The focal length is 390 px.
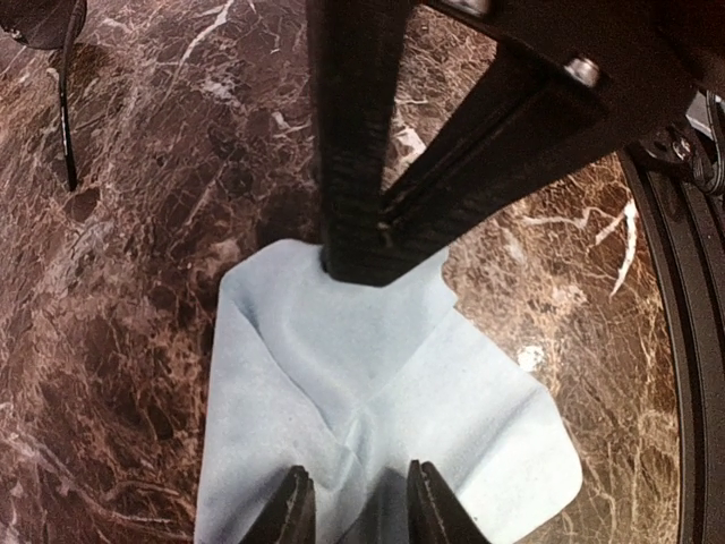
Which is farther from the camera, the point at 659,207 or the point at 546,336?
the point at 659,207

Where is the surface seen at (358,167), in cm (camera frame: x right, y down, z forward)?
(0.1, -1.7, 6.1)

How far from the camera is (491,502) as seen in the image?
95mm

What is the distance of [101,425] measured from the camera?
9.7 centimetres

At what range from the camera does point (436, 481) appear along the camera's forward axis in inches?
3.10

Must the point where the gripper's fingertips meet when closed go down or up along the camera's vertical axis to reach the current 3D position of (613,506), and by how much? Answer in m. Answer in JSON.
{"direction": "down", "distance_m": 0.026}

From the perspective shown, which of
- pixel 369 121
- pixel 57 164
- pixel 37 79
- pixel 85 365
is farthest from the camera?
pixel 37 79

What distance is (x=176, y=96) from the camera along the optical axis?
0.152 m

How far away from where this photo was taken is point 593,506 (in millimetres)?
96

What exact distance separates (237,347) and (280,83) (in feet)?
0.388

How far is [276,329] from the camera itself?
10.6 centimetres

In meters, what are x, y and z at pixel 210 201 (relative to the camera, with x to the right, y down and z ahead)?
(-0.051, -0.026, 0.131)

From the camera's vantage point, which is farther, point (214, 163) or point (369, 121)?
point (214, 163)

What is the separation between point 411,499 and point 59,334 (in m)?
0.123

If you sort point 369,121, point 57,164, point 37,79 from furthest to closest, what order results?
point 37,79
point 57,164
point 369,121

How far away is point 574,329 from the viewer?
12.1cm

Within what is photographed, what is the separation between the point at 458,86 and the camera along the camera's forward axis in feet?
0.545

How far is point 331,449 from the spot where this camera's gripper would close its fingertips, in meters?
0.012

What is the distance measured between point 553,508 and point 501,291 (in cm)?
7.4

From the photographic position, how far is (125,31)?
6.96 inches

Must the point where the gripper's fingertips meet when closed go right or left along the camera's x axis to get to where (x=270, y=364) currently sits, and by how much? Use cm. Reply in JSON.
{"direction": "left", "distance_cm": 2.6}

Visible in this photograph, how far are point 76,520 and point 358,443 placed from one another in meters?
0.095

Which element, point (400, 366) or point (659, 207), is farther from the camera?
point (659, 207)

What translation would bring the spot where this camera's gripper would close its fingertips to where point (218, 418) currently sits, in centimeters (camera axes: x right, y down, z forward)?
(-4.0, -1.4, 0.6)

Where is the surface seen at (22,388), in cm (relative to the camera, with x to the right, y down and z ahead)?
(-11.6, 4.0, 9.7)

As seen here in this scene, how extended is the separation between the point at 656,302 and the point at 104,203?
226 mm

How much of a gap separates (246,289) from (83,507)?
0.294ft
